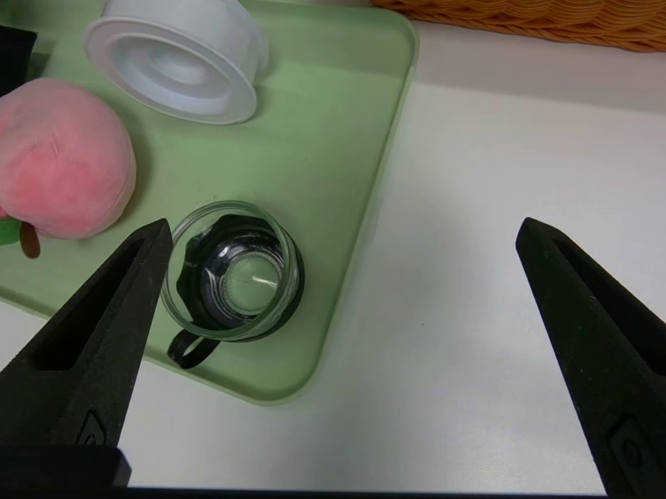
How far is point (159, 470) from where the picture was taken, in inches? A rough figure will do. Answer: Around 11in.
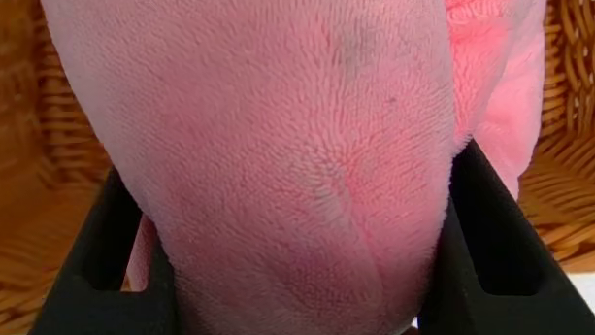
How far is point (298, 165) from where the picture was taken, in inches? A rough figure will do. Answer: Around 3in.
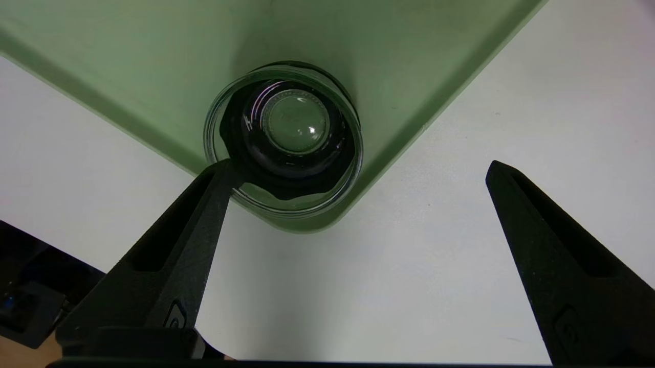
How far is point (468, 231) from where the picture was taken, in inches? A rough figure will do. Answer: Around 9in.
